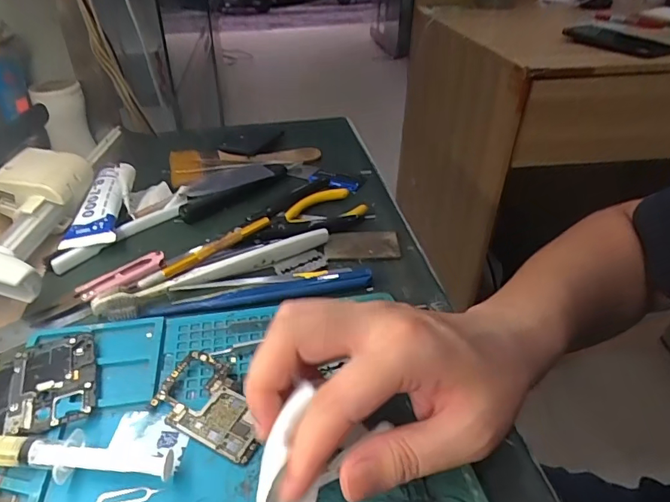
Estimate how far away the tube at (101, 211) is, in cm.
42.5
